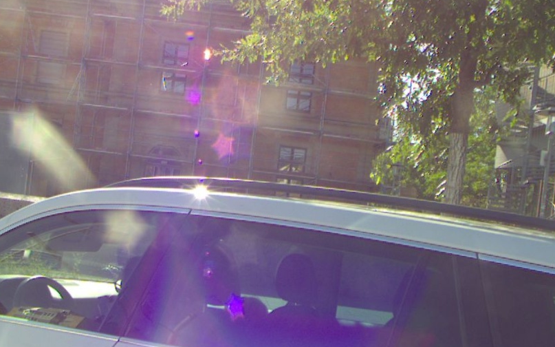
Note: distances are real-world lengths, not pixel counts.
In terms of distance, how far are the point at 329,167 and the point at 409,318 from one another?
3178cm

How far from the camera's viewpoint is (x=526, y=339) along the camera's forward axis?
1.70 metres

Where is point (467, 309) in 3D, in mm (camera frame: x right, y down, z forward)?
(483, 339, 1788)

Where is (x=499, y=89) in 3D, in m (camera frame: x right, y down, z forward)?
(1.59, -0.57, 5.21)

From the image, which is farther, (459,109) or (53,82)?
(53,82)

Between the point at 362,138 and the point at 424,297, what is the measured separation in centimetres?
3112

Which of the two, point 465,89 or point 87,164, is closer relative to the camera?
point 465,89

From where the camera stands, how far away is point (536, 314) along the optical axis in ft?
5.89

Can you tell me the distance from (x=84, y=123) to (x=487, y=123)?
2947 centimetres

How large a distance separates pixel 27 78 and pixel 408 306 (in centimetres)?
3340

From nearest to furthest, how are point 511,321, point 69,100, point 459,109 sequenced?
point 511,321, point 459,109, point 69,100

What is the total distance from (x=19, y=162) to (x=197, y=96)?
36.2 feet

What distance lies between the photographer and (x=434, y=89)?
5100 millimetres

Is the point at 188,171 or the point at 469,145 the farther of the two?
the point at 188,171

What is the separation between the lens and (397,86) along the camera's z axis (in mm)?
5059

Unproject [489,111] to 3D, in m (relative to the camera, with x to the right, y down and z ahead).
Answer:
(1.61, -0.44, 5.51)

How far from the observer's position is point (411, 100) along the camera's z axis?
5.88 m

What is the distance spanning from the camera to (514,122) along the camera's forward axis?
5686 mm

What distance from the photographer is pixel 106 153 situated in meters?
30.9

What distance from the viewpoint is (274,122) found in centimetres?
3354

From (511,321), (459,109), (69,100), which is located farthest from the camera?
(69,100)

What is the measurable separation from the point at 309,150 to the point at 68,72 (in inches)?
486

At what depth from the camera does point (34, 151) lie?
23761mm
